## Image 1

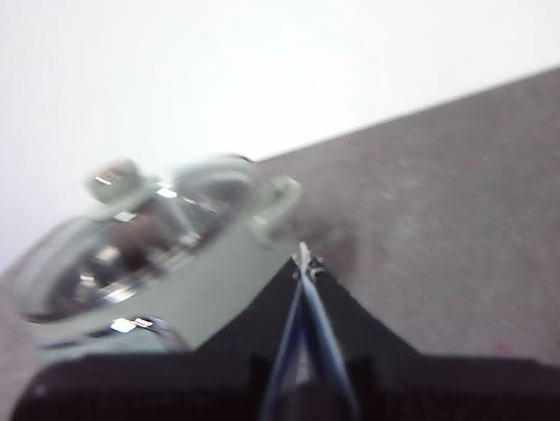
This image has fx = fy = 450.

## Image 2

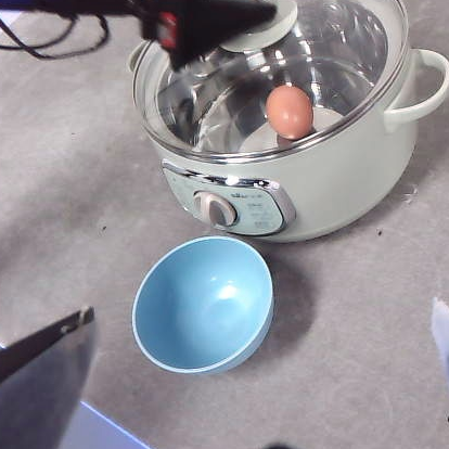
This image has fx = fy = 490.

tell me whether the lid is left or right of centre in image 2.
right
